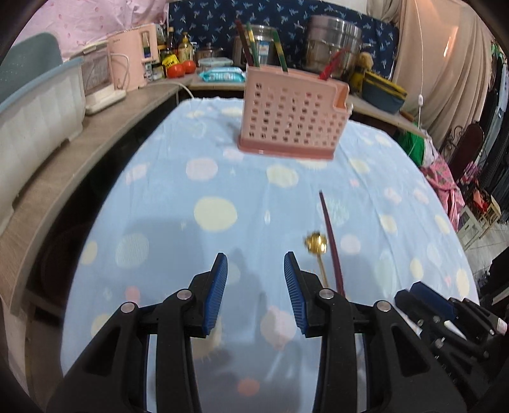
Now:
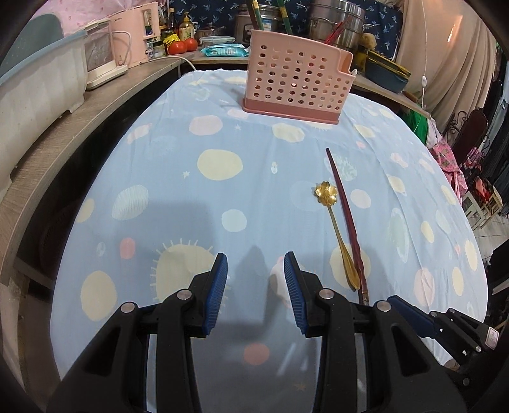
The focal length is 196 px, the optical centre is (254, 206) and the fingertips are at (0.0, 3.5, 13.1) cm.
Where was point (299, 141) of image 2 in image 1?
[292, 185]
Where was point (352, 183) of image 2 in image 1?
[343, 228]
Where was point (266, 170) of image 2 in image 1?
[260, 220]
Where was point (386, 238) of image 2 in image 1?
[374, 281]
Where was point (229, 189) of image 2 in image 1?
[224, 241]
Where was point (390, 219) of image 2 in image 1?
[379, 261]
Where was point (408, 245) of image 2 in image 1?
[395, 284]
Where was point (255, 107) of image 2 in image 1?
[250, 146]
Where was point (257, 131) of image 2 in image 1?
[252, 175]
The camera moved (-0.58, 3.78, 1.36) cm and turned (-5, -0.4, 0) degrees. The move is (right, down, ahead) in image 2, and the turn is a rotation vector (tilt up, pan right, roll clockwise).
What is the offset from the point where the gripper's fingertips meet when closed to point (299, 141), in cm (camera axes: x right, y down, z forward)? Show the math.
In image 1: (292, 185)
Lens distortion: too large to triangulate
Depth ≈ 26.6 cm
Right of the camera ≈ 6.4 cm
Down from the camera ≈ -9.2 cm
Offset = (right, down, depth) - fingertips = (6.4, -9.2, 26.6) - (0.0, 3.5, 13.1) = (6.4, -12.7, 13.5) cm
Would closing now pinch that exact spot? no
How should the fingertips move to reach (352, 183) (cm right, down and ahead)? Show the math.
In image 1: (343, 228)
Lens distortion: too large to triangulate
Depth ≈ 23.0 cm
Right of the camera ≈ 12.6 cm
Down from the camera ≈ -3.0 cm
Offset = (right, down, depth) - fingertips = (12.6, -3.0, 23.0) - (0.0, 3.5, 13.1) = (12.6, -6.5, 9.9) cm
Would closing now pinch that exact spot? no
